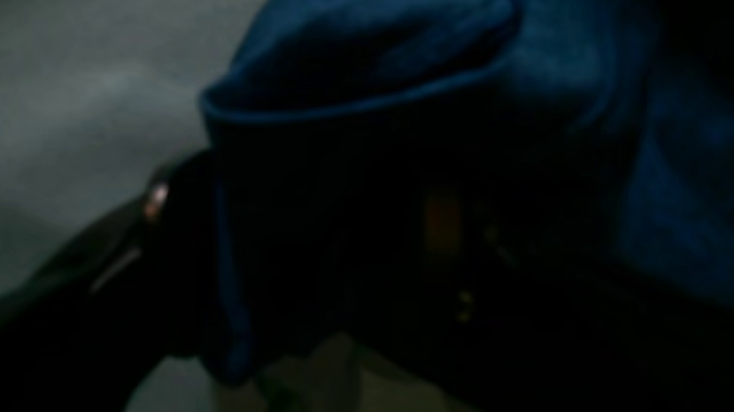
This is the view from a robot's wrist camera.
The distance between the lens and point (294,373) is 14 centimeters.
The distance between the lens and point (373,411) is 14 centimeters.
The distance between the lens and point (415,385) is 15 centimeters.
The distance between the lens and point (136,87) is 15 centimeters.
